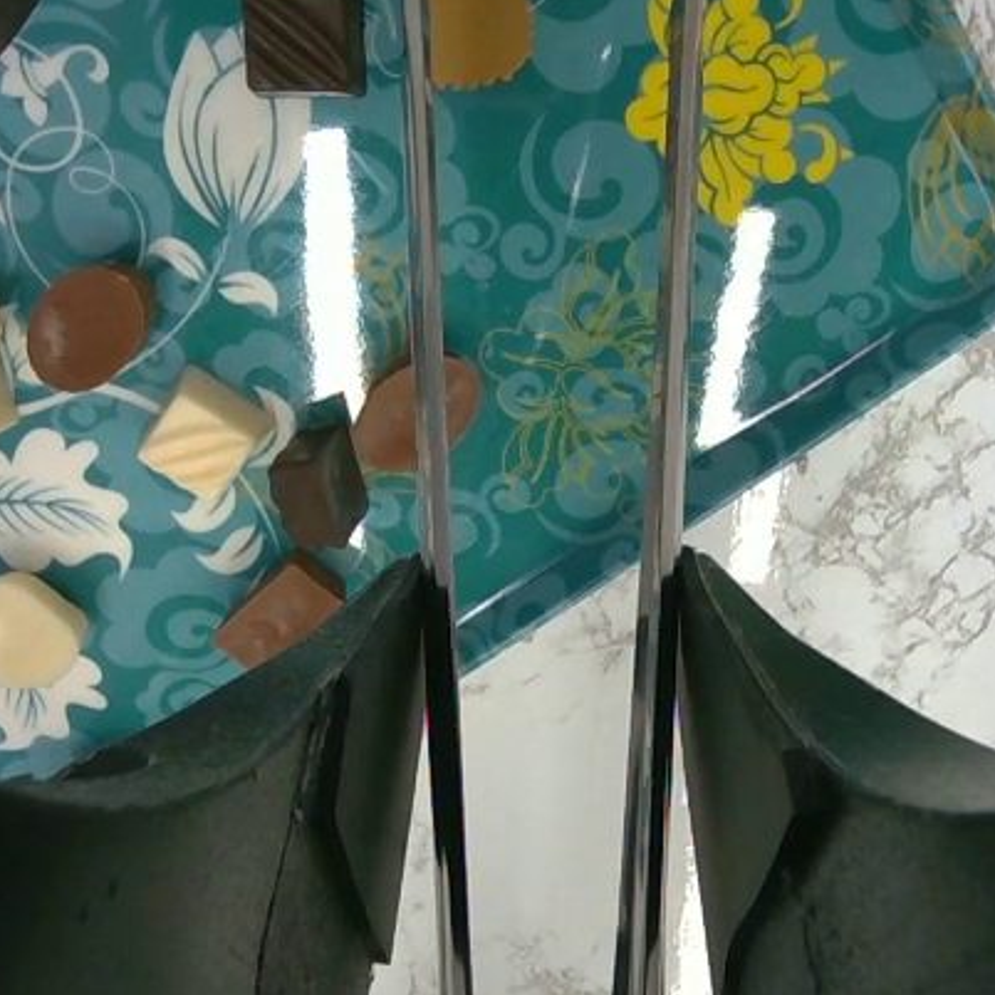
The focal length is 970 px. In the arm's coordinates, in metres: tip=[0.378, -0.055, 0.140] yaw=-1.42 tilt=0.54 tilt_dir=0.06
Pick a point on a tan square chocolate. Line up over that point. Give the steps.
Tan square chocolate: at (478, 21)
Spot straight below the gripper: (529, 373)
Error right in the image ≈ -0.011 m
Error up in the image ≈ 0.086 m
Image right, in the arm's axes = (cos(yaw), sin(yaw)) = (cos(-1.42), sin(-1.42)) = (0.150, -0.989)
Image up, in the arm's axes = (-sin(yaw), cos(yaw)) = (0.989, 0.150)
Move = error right × image right + error up × image up = -0.011 × (0.150, -0.989) + 0.086 × (0.989, 0.150) = (0.083, 0.024) m
New position = tip + move = (0.378, -0.055) + (0.083, 0.024) = (0.461, -0.031) m
Length of the move = √(0.083² + 0.024²) = 0.086 m
Lined up before moving (within 0.02 m)? 0.086 ≥ 0.02, so no
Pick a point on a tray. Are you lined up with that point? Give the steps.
Tray: at (842, 154)
Spot straight below the gripper: (529, 373)
Error right in the image ≈ 0.080 m
Error up in the image ≈ 0.057 m
Image right, in the arm's axes = (cos(yaw), sin(yaw)) = (cos(-1.42), sin(-1.42)) = (0.150, -0.989)
Image up, in the arm's axes = (-sin(yaw), cos(yaw)) = (0.989, 0.150)
Move = error right × image right + error up × image up = 0.080 × (0.150, -0.989) + 0.057 × (0.989, 0.150) = (0.068, -0.071) m
New position = tip + move = (0.378, -0.055) + (0.068, -0.071) = (0.446, -0.126) m
Length of the move = √(0.068² + (-0.071)²) = 0.098 m
Lined up (within 0.02 m)? 0.098 ≥ 0.02, so no
